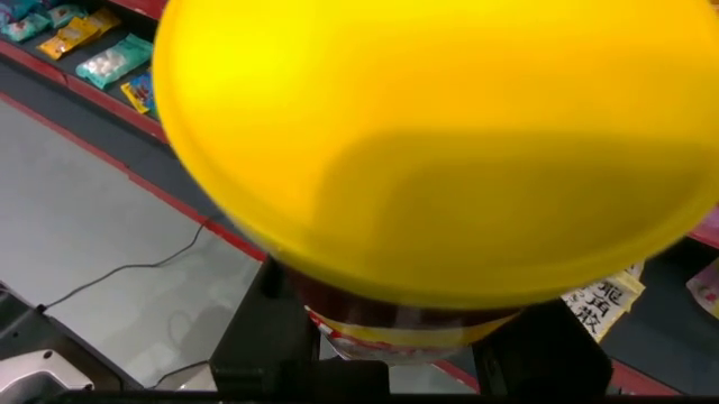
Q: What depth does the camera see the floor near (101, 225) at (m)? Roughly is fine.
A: It's roughly 1.36 meters from the lens.
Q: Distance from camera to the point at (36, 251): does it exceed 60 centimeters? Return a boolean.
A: True
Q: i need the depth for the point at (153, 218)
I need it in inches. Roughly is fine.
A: The camera is 53 inches from the point at (153, 218).
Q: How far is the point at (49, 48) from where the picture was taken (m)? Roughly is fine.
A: 1.12 meters.
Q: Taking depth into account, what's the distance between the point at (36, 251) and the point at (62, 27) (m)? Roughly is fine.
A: ~0.77 meters
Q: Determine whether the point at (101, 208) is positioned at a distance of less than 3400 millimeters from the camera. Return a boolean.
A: True
